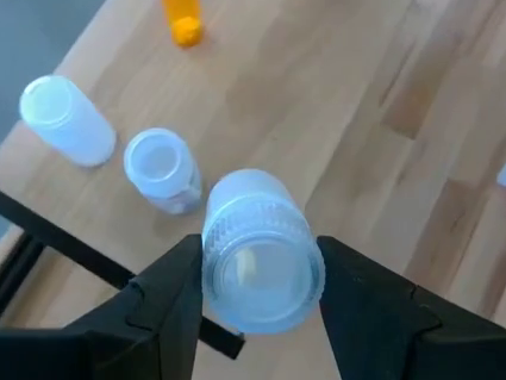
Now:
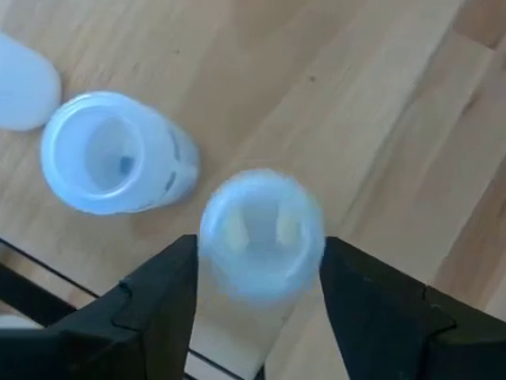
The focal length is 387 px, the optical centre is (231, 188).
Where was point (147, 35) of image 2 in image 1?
[174, 111]
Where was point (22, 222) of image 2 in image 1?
[80, 224]
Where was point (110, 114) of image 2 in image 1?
[162, 139]
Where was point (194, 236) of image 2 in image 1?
on the gripper
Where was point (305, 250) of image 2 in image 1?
moved
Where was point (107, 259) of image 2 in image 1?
[137, 249]
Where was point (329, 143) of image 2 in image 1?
[284, 178]
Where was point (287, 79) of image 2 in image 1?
[259, 139]
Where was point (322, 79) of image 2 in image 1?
[280, 140]
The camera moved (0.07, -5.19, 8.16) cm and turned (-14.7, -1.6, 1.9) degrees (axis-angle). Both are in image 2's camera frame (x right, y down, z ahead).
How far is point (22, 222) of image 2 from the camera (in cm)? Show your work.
Same point in image 1: (80, 224)
Lens distortion: small
Without the rotation = (80, 224) rotated by (14.7, 1.6, -1.9) degrees = (91, 129)
Shift in y = 129 - 222 = -93 px
Pixels from centre = 129 - 188 = -59 px
Depth = (focal length × move down - pixels from centre × move ahead) / shift = (387 × (-5.19) - (-59) × 8.16) / (-93) = (-2008.53 - (-481.44)) / (-93) = -1527.09 / (-93) = 16.4 cm
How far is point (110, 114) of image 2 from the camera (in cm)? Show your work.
Same point in image 1: (162, 139)
Lens distortion: small
Without the rotation = (162, 139) rotated by (14.7, 1.6, -1.9) degrees = (165, 35)
Shift in y = 35 - 114 = -79 px
Pixels from centre = 35 - 188 = -153 px
Depth = (focal length × move down - pixels from centre × move ahead) / shift = (387 × (-5.19) - (-153) × 8.16) / (-79) = (-2008.53 - (-1248.48)) / (-79) = -760.05 / (-79) = 9.6 cm
